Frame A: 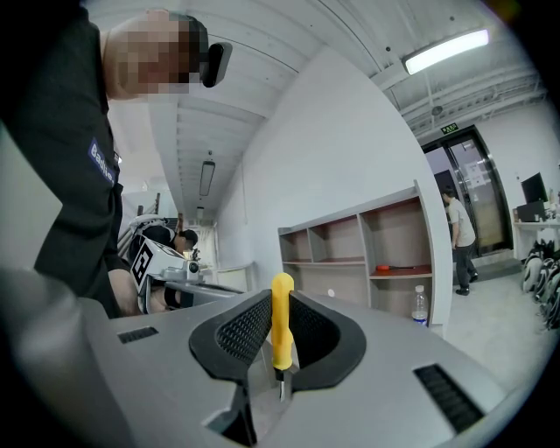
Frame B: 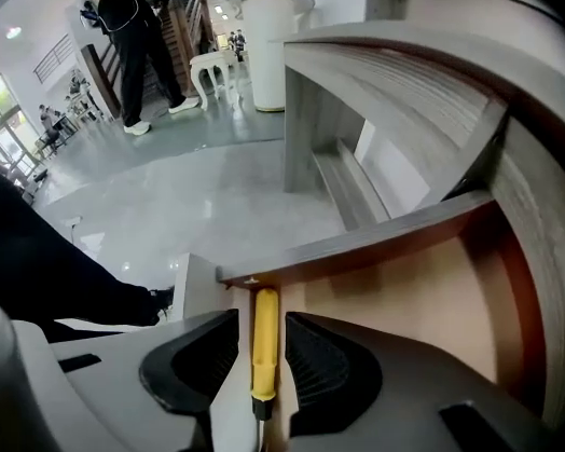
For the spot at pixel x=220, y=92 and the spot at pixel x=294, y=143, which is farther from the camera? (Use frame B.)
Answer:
the spot at pixel x=220, y=92
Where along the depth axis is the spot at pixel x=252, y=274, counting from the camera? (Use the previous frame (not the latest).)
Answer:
1.70 m
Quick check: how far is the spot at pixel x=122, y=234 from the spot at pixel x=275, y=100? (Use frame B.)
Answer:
1.32 m
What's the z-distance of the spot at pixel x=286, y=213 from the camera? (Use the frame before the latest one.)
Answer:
1.09 m
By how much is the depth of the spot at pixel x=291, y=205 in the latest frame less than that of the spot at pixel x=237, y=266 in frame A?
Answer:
0.22 m
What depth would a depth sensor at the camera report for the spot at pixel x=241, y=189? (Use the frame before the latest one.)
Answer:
2.00 m
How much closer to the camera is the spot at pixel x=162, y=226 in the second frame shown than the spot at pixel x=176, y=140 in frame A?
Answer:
0.54 m
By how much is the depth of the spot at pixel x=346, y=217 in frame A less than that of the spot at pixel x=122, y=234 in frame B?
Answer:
0.20 m
